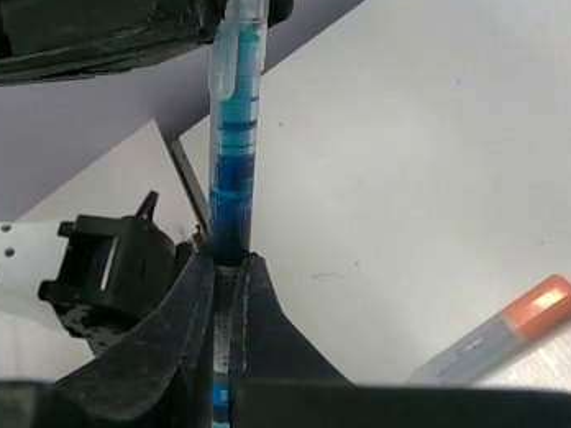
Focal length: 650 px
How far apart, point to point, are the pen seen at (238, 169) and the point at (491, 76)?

17.8 in.

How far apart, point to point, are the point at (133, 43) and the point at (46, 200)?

25.6 in.

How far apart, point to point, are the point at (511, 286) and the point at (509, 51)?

8.5 in.

